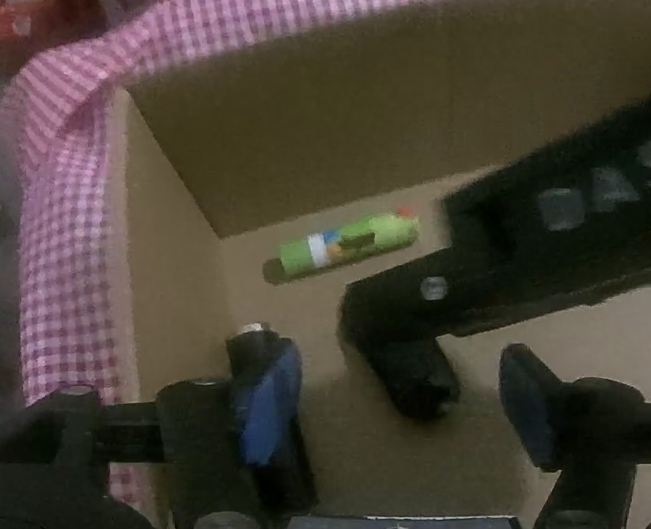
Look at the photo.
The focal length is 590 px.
Operator: So how far away from us is the green tube at (349, 245) in this picture?
Robot: 25.3 centimetres
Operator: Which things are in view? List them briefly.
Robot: Cardboard box, green cylinder, checked cloth, black gripper parts
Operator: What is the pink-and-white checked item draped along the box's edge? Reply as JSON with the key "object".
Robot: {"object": "cloth"}
Operator: The spot at (77, 251) is further than the spot at (638, 77) by how much?
Robot: 4.6 centimetres
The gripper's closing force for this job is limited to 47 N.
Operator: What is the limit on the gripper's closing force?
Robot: 47 N
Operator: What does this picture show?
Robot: A robot's black gripper parts reach into an open cardboard box holding a small green cylindrical item, with a checked cloth beside the box.
Operator: What distance separates the spot at (471, 5) from the camera?
Robot: 18.7 centimetres
Operator: Farther one, the open cardboard box at (400, 75) or the pink checked cloth at (68, 202)?
Robot: The pink checked cloth
